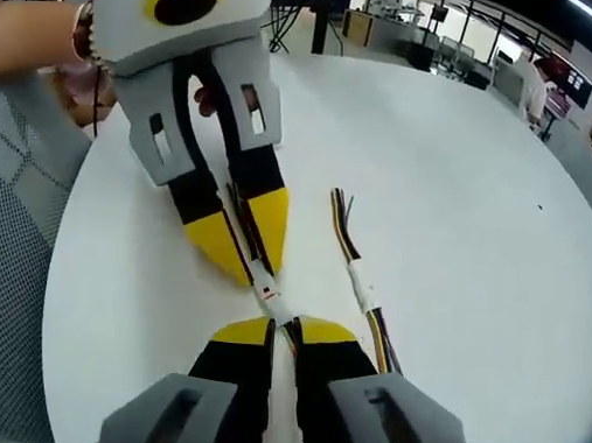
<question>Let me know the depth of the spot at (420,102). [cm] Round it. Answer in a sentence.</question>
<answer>The z-distance from the camera to the spot at (420,102) is 38 centimetres.</answer>
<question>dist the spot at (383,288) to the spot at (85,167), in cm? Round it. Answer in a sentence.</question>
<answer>The direct distance between the spot at (383,288) and the spot at (85,167) works out to 30 centimetres.</answer>
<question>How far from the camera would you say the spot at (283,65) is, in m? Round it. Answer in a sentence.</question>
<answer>The spot at (283,65) is at a depth of 0.39 metres.</answer>
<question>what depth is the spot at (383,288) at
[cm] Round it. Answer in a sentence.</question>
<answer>From where the picture was taken, the spot at (383,288) is about 15 centimetres away.</answer>
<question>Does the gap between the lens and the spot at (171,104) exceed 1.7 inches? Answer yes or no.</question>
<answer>Yes</answer>
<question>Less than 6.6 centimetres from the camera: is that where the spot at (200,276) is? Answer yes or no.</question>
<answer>No</answer>
